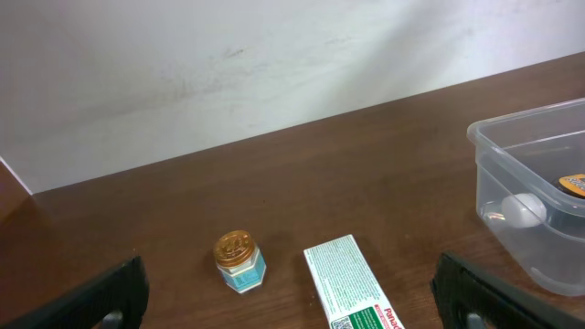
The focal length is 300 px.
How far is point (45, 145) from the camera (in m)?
0.593
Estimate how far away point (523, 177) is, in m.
0.216
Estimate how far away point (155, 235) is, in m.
0.418
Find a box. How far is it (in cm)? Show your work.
Pixel: (354, 301)
Opposite edges: (323, 306), (374, 277)
Apparent span = √((374 − 323)² + (306 − 277)²) = 59 px
Real span ≈ 4.8 cm
Depth = focal length × real span / apparent span = 300 × 4.8 / 59 = 24.4 cm
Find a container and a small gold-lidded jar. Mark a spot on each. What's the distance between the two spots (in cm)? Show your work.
Container: pixel (528, 142), depth ≈ 27.9 cm
Small gold-lidded jar: pixel (236, 251), depth ≈ 27.9 cm
Gap in the image plane ≈ 29.6 cm
Depth gap = 27.9 − 27.9 = 0.0 cm
Total distance = √(gap in the image plane² + depth gap²) = √(29.6² + 0.0²) = 29.6 cm
